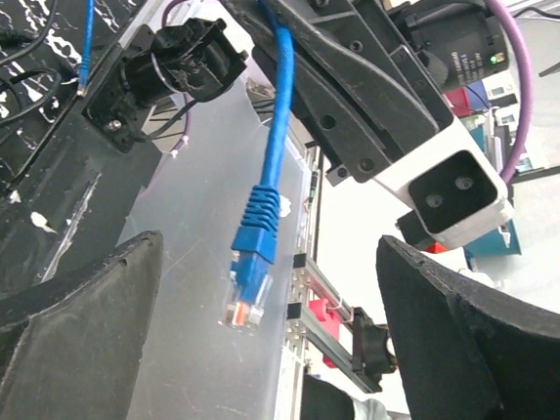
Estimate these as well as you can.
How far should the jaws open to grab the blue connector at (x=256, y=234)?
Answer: My estimate is 1.1 centimeters.
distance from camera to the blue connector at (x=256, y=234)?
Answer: About 12.1 centimeters from the camera.
